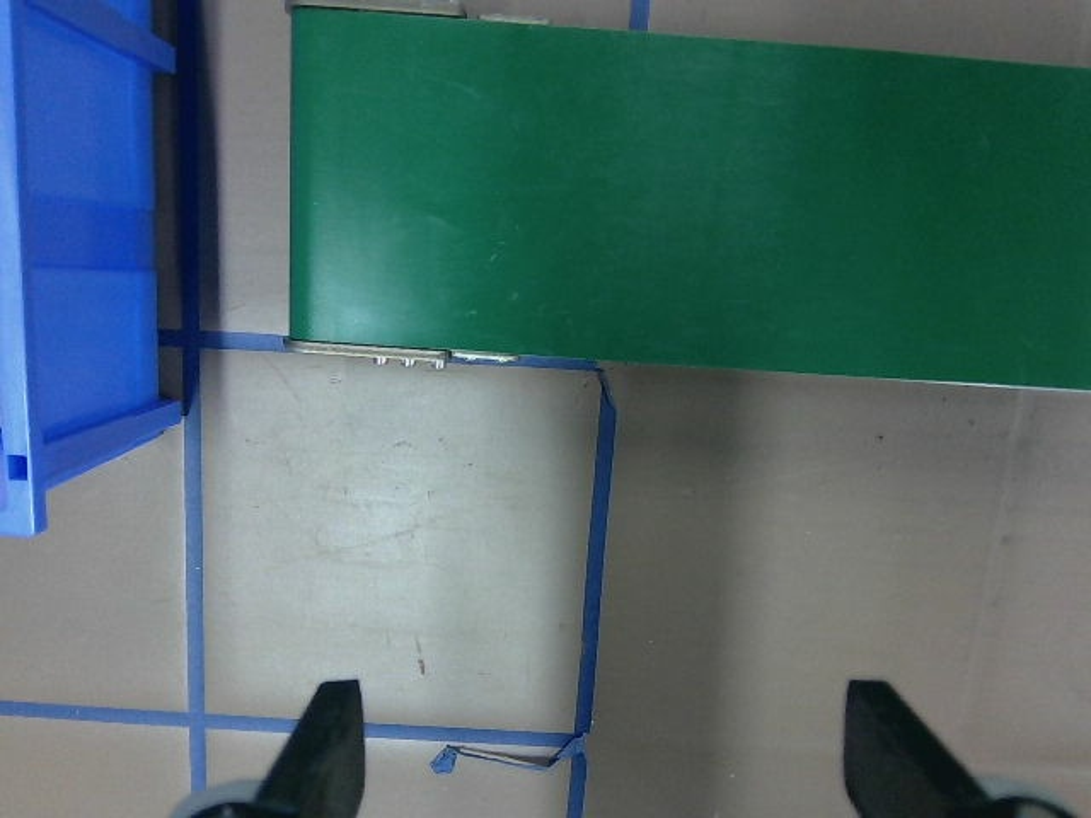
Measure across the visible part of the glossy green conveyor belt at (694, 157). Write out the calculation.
Physical size: about 14.9 cm
Endpoints: (681, 363), (702, 39)
Size in pixels = sqrt((702 - 681)^2 + (363 - 39)^2) = 325 px
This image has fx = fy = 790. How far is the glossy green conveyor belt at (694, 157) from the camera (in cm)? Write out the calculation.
Depth = focal length * physical size / size in pixels = 790 * 14.9 / 325 = 36.2 cm
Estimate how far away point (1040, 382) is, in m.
0.389
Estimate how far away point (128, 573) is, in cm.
47.7
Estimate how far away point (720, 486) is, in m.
0.470
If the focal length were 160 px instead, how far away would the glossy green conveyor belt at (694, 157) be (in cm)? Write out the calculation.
Depth = focal length * physical size / size in pixels = 160 * 14.9 / 325 = 7.3 cm
